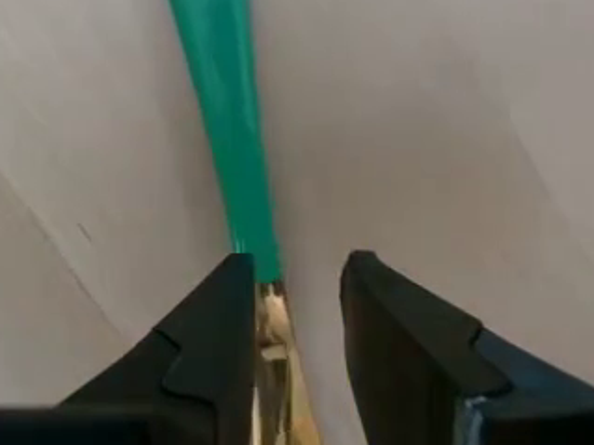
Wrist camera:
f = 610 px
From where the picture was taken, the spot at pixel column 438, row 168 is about 13.5 centimeters away.
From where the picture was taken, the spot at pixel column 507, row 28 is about 13.0 centimeters away.
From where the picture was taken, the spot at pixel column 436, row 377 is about 7.0 centimeters away.
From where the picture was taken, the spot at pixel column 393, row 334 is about 8.1 centimeters away.
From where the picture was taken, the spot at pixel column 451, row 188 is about 13.7 centimeters away.
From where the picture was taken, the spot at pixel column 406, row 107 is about 13.1 centimeters away.
